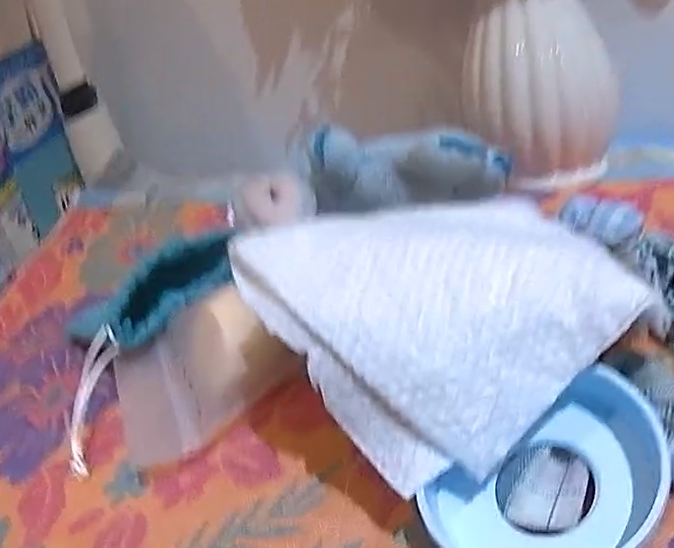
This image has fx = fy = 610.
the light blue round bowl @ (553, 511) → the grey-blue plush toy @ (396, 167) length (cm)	14.6
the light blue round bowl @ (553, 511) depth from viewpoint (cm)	14.6
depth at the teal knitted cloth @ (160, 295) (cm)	27.3
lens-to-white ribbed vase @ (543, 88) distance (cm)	30.1
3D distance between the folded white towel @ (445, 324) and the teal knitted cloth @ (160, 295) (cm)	16.5
